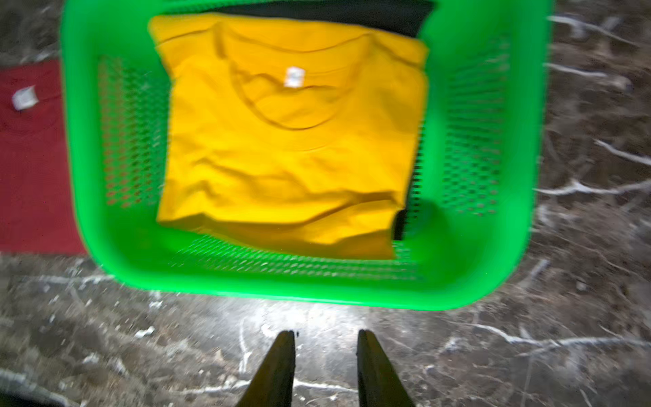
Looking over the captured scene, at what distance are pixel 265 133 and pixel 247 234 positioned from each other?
0.094m

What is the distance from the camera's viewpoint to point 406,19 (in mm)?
211

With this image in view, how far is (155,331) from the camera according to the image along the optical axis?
1.066 ft

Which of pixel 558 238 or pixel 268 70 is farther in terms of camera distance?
pixel 558 238

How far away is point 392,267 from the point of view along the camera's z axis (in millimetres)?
201

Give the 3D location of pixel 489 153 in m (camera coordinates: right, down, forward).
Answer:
(0.127, -0.038, 0.173)

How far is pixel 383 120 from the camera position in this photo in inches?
8.25

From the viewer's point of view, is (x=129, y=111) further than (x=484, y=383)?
No

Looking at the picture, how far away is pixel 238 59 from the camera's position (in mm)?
218

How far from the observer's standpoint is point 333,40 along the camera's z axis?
206 mm

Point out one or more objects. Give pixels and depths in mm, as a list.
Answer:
- golden yellow folded t-shirt (289,151): 219 mm

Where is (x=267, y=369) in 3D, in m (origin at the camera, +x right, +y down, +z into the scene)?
(-0.017, 0.047, 0.071)

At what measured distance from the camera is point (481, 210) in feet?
0.588

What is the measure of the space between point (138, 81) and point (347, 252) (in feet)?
0.857

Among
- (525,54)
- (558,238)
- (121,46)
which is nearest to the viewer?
(525,54)

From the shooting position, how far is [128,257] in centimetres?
19.7

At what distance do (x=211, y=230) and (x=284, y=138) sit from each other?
115mm

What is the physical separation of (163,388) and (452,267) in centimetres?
42.0
